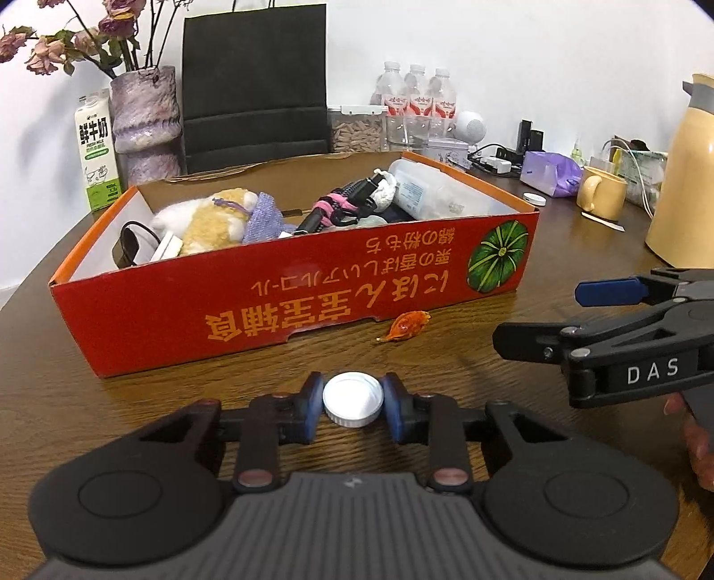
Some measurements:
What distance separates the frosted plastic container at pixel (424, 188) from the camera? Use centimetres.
That's 24.9 cm.
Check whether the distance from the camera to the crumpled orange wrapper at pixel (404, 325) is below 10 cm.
no
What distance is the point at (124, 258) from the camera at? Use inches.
Depth: 8.6 in.
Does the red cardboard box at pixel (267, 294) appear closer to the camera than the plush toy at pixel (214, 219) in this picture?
yes
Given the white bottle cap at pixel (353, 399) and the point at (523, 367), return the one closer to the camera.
The white bottle cap at pixel (353, 399), by the look of it.
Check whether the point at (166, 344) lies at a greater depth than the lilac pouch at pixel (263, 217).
no
